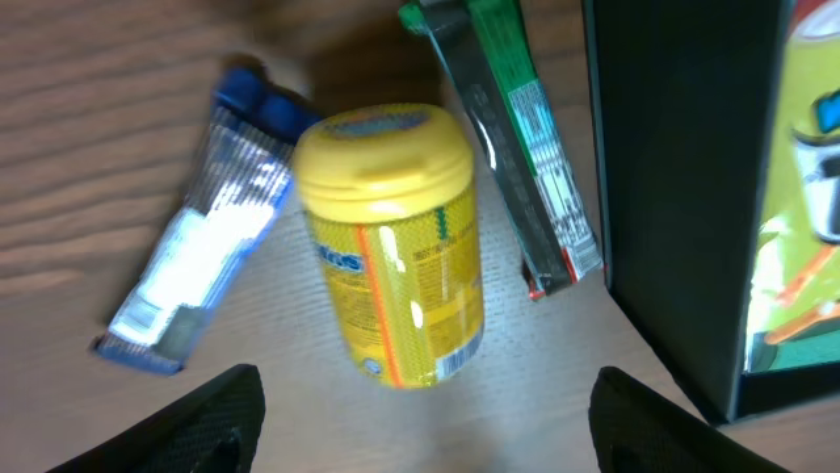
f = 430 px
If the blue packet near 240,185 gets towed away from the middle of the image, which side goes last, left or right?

right

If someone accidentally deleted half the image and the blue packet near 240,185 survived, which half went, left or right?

right

